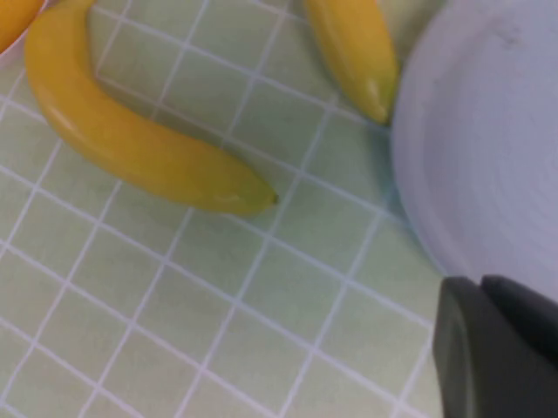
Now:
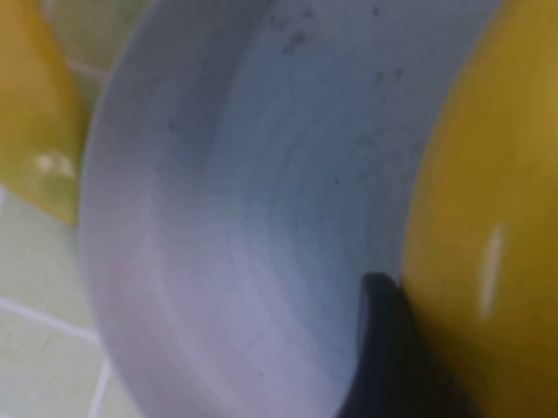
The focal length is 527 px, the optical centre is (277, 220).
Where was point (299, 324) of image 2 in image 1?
[494, 211]
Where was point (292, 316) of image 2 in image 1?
[490, 205]
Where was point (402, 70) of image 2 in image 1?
out of view
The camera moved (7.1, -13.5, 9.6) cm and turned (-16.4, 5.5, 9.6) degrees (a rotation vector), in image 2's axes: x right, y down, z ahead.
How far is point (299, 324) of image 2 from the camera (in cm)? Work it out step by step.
Match in image 1: (494, 211)
Lens distortion: small
With the camera's turn undone = (494, 211) rotated by (16.4, -5.5, -9.6) degrees = (430, 25)
Shift in y = 25 − 324 = -299 px
Pixels from centre = 25 − 220 = -195 px
Depth = (focal length × move down − pixels from centre × move ahead) ÷ shift = (527 × (-13.5) − (-195) × 9.6) ÷ (-299) = (-7114.5 − (-1872)) ÷ (-299) = -5242.5 ÷ (-299) = 17.5 cm
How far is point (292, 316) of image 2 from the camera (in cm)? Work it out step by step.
Match in image 1: (490, 205)
Lens distortion: small
With the camera's turn undone = (490, 205) rotated by (16.4, -5.5, -9.6) degrees = (425, 19)
Shift in y = 19 − 316 = -297 px
Pixels from centre = 19 − 220 = -201 px
Depth = (focal length × move down − pixels from centre × move ahead) ÷ shift = (527 × (-13.5) − (-201) × 9.6) ÷ (-297) = (-7114.5 − (-1929.6)) ÷ (-297) = -5184.9 ÷ (-297) = 17.5 cm
